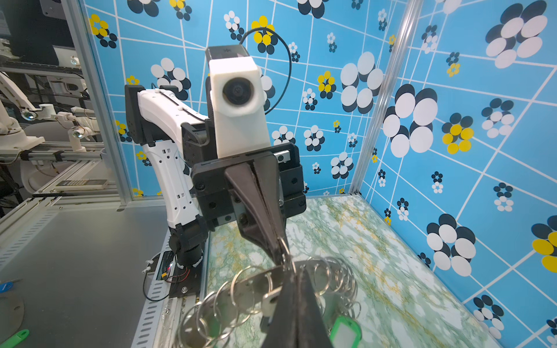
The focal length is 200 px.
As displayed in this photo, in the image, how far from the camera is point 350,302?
144 mm

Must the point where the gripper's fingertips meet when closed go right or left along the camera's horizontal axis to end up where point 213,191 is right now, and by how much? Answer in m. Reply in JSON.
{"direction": "left", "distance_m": 0.078}

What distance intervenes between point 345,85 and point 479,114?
0.451 meters

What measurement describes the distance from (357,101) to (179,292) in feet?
2.973

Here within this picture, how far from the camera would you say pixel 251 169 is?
188mm

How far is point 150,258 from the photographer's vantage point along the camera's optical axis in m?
0.554

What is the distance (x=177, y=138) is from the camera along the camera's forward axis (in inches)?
13.69

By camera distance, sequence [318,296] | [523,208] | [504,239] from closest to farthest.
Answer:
[318,296], [523,208], [504,239]

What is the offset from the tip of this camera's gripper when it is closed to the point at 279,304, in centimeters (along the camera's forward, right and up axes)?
(-2.2, -0.5, 0.3)

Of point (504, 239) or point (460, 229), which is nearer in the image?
point (504, 239)

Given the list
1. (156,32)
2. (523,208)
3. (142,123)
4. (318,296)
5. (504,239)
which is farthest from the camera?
(156,32)

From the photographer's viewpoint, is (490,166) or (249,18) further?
(249,18)

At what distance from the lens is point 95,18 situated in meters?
0.514

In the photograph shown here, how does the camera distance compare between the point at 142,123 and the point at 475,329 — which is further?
the point at 475,329

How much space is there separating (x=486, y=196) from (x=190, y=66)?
38.00 inches

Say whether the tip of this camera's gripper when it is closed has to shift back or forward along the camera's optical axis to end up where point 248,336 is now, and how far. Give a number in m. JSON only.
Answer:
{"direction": "back", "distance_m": 0.034}

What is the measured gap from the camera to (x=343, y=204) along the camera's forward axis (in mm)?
944

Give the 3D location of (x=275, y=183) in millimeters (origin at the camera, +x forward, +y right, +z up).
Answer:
(174, -17, -12)

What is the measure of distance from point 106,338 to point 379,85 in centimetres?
113.2

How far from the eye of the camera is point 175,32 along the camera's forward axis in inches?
22.81

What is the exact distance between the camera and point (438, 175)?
0.676 metres

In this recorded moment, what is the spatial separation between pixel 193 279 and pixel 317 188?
68.2 centimetres

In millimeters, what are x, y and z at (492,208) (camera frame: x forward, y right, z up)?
(543, 552, -105)

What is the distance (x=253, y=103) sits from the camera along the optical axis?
15.4 cm

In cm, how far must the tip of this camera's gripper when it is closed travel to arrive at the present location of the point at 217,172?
12.3

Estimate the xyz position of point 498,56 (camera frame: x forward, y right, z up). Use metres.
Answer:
(0.517, 0.543, 0.282)

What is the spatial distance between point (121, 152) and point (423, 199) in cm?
108.3
